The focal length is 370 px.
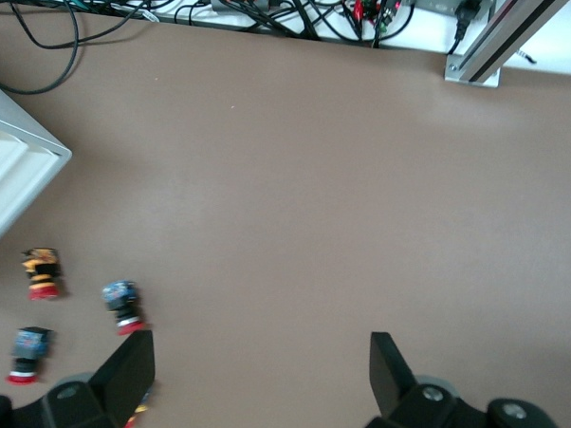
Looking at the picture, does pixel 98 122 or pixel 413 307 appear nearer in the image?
pixel 413 307

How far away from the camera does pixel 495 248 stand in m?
0.538

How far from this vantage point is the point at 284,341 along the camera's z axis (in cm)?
54.5

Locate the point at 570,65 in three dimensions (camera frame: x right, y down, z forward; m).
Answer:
(0.436, -0.226, 0.559)

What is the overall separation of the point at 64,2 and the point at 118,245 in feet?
1.403

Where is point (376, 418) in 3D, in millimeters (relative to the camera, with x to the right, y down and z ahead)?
(22, 49, 88)

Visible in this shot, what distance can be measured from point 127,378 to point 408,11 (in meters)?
0.643

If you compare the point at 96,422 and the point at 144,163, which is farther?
the point at 144,163

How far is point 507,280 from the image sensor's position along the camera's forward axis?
0.532 metres

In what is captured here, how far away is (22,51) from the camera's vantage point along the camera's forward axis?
625 mm

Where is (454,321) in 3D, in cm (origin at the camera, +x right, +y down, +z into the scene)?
(24.6, 15.6, 53.1)

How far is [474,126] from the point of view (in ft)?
1.829

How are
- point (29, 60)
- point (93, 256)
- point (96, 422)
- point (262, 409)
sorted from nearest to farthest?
point (96, 422) < point (262, 409) < point (93, 256) < point (29, 60)

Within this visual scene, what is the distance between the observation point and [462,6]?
0.544 metres

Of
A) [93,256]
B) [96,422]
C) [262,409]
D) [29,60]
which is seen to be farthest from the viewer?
[29,60]

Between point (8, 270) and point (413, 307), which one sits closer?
point (413, 307)

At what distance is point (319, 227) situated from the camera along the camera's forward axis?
0.559 metres

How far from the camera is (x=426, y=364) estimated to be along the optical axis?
528 mm

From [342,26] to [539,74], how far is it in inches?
12.23

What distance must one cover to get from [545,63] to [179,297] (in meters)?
0.668

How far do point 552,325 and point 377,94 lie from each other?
1.386 feet

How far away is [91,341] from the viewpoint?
0.565 meters

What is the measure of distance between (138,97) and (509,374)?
70.7 centimetres
